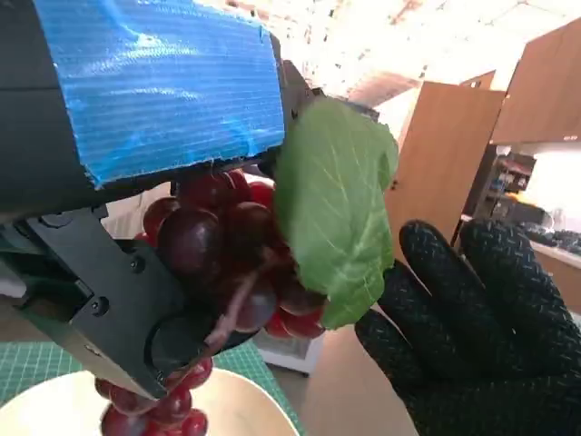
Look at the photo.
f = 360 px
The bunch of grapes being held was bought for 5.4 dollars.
> If I'm looking through this camera, how far away is point (548, 262)?
about 219.8 cm
> Point (516, 218) or the plate at pixel (228, 403): which one is nearer the camera?
the plate at pixel (228, 403)
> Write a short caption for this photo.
Gripper holding fruit near a gloved hand
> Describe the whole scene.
A black gripper with blue tape on it holds a bunch of red grapes, with a green leaf beside them. A hand in a black textured glove is at the right, and a pale plate sits on a green gridded mat below. Behind them is a room with brown cabinets or doors and a light ceiling.
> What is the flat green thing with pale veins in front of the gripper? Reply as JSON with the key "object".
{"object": "leaf"}
> how far is the plate at pixel (228, 403) from point (516, 218) in real life
about 313.5 cm
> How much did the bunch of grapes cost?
The bunch of grapes cost 5.4 dollars.
